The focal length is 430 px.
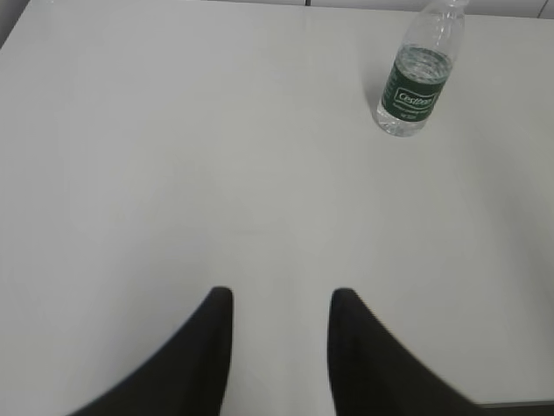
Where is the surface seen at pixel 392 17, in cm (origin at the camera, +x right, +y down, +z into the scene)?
(18.0, -29.7, 66.5)

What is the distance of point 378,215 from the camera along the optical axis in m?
0.423

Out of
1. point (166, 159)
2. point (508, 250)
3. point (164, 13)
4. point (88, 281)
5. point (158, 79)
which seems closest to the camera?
point (88, 281)

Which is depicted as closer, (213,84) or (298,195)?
(298,195)

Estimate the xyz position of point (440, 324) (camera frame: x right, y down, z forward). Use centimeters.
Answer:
(13.4, 9.5, 35.8)

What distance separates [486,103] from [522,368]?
0.336 m

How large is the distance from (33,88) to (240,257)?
1.099ft

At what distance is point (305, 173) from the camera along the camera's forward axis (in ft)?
1.478

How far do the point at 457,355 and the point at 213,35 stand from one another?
1.626 ft

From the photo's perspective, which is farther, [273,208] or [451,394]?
[273,208]

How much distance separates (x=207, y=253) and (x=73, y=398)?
0.473ft

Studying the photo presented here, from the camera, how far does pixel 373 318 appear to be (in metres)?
0.101

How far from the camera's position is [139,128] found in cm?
47.6

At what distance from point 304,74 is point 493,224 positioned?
0.291 meters

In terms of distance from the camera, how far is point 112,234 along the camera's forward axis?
0.389 m

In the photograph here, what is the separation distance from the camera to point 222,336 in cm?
9.8

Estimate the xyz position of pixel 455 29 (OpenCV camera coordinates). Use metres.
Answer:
(0.171, -0.171, 0.410)

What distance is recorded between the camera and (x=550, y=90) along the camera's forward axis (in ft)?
1.877

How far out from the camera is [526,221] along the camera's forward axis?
1.415ft

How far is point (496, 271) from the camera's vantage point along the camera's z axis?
1.287ft

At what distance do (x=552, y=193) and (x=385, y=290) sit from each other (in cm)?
23.1

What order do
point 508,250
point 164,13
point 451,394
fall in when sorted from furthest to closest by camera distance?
point 164,13, point 508,250, point 451,394

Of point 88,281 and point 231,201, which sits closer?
point 88,281
